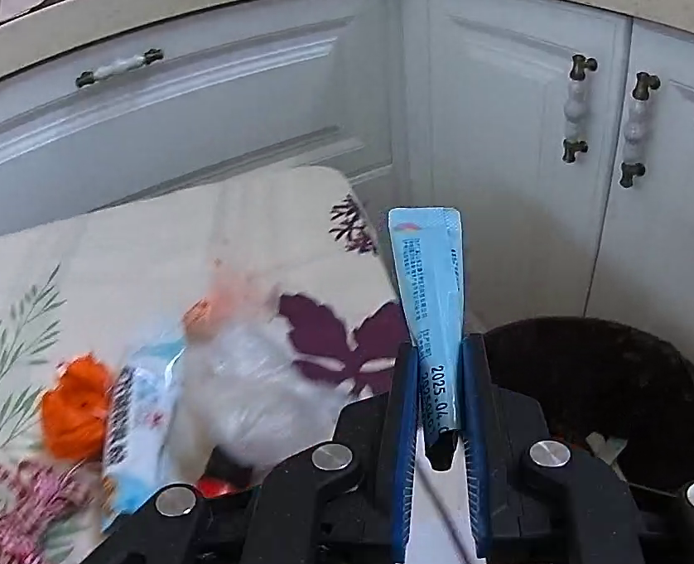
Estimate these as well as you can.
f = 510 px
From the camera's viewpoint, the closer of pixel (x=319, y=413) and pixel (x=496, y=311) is pixel (x=319, y=413).
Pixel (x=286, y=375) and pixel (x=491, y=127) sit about 20.3 inches from each other.
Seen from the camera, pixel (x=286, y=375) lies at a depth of 8.1 inches.
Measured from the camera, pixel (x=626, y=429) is 18.8 inches away.
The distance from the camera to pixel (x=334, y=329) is 10.7 inches.
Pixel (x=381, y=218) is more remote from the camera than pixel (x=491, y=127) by 10.9 inches.
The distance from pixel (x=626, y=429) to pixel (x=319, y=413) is 17.2 inches.
